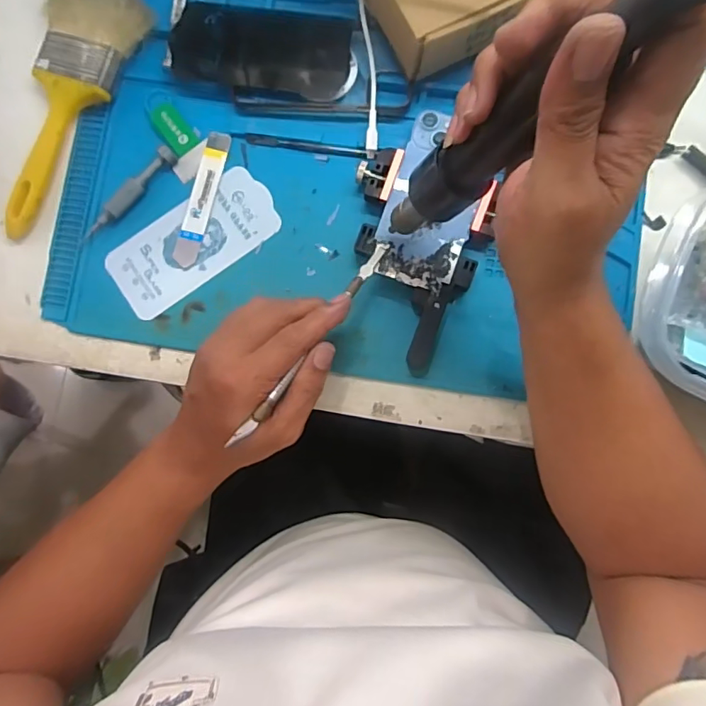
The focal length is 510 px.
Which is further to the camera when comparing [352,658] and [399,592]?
[399,592]

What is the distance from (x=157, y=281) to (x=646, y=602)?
0.419 metres

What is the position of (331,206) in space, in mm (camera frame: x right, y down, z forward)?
(-18, -123, 426)

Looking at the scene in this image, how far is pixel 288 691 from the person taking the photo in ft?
0.835

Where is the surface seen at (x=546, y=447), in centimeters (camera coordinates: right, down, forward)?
(13.3, 6.5, 35.0)

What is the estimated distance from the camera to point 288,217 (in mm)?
428

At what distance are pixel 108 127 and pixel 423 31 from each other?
0.905 ft

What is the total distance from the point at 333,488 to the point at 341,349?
0.699 ft

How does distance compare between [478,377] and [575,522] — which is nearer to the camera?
[575,522]

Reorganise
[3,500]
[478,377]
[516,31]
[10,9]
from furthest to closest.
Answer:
[3,500], [10,9], [478,377], [516,31]

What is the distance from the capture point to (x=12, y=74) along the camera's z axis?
1.468ft

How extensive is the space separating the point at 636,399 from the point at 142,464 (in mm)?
340

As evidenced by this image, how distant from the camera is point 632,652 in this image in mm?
293

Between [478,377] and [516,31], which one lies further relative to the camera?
[478,377]

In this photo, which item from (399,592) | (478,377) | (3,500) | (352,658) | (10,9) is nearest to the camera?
(352,658)

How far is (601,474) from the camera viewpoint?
0.319m

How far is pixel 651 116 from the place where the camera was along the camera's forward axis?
0.204 meters

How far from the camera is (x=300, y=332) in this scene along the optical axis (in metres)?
0.345

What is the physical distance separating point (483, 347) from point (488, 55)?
0.719ft

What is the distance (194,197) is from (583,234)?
32.5 cm

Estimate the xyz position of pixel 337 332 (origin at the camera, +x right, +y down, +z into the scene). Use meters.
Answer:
(-0.013, -0.017, 0.410)

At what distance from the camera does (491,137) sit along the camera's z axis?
0.273m

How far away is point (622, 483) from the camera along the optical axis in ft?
1.022
